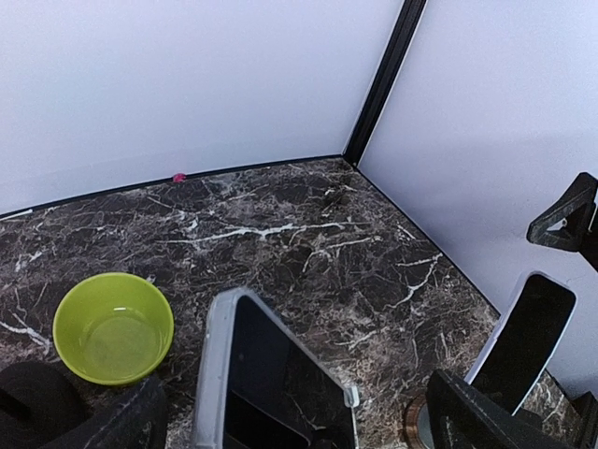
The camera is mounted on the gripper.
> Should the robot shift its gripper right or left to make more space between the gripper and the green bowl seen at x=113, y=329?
right
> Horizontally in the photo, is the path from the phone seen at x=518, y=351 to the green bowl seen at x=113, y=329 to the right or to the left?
left
